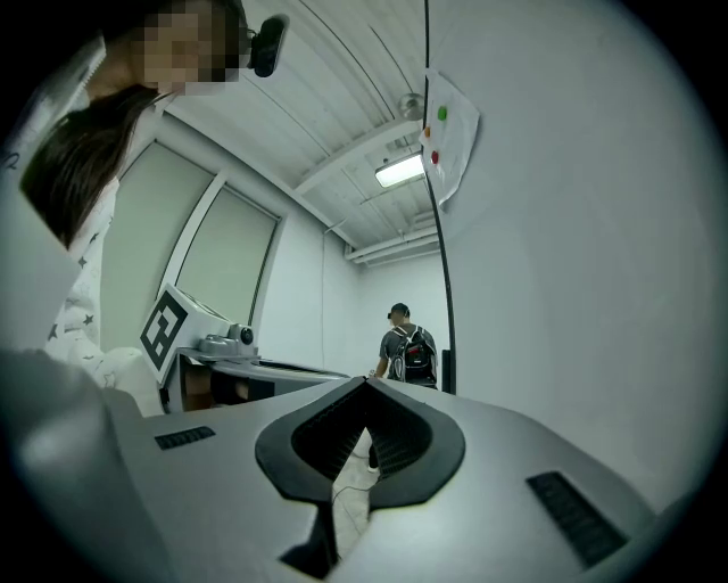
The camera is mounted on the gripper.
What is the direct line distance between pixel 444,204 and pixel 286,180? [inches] approx 74.6 inches
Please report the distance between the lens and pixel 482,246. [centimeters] I'd estimate 17.8 centimeters.
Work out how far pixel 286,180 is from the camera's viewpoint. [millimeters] Somewhere near 1553 millimeters.
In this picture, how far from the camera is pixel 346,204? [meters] 2.017 meters or so.
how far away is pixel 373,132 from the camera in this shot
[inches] I'd say 46.1 inches.
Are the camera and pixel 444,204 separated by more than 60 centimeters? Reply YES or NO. NO
